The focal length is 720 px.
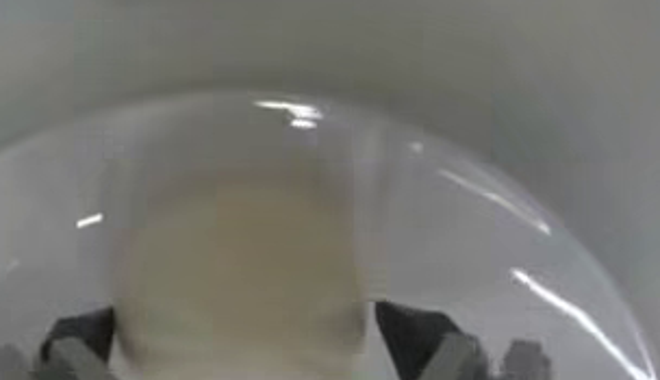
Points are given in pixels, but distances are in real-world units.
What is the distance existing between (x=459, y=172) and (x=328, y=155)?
43mm

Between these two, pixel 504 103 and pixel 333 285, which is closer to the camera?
pixel 333 285

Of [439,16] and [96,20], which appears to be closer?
[96,20]

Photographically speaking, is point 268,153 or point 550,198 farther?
point 550,198

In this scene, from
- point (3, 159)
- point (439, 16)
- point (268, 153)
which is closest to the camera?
point (3, 159)

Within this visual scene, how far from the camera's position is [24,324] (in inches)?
8.49

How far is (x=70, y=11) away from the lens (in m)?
0.230

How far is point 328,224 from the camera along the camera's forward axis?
237mm

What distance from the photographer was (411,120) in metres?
0.262

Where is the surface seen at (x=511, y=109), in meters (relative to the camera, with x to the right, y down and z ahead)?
(0.065, -0.030, 0.273)

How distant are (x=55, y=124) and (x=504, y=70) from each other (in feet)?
0.532

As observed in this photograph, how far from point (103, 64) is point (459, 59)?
128 mm

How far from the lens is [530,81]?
27.6 cm

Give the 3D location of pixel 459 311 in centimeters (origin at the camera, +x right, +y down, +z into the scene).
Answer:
(4.3, 4.1, 25.7)

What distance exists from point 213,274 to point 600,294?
13.1cm

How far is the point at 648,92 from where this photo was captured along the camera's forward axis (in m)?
0.289

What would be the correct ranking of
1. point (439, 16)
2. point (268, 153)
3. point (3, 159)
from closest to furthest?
point (3, 159) < point (268, 153) < point (439, 16)

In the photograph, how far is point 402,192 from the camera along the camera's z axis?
241 mm

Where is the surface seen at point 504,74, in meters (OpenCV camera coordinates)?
(0.063, -0.042, 0.273)

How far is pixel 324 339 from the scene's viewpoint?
0.840ft

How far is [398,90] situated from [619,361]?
12.0cm

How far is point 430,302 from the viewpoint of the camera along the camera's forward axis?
25.4 centimetres

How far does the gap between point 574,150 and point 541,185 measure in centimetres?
1.9
